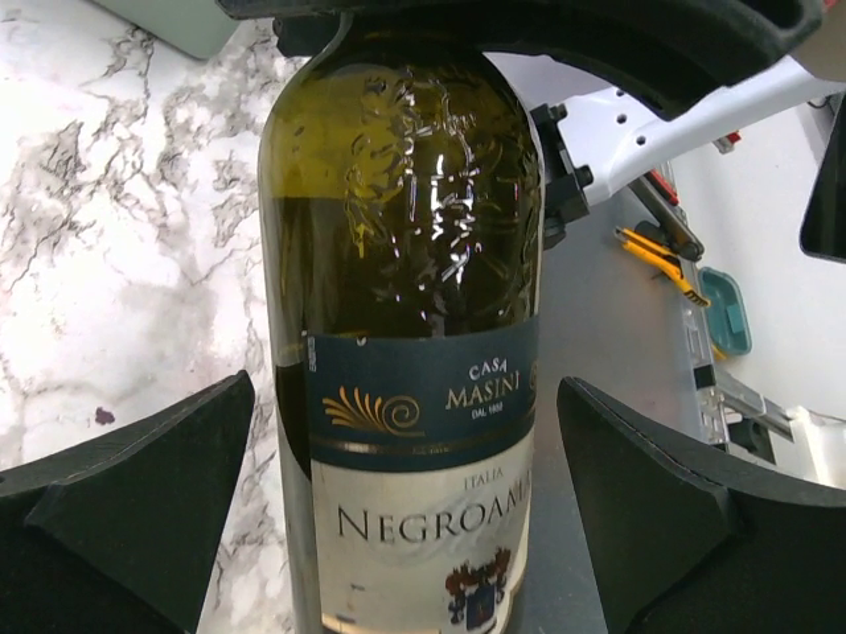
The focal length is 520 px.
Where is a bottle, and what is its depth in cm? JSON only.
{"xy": [401, 161], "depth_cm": 10.3}
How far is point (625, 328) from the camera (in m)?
0.633
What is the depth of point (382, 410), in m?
0.112
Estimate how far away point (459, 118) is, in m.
0.106
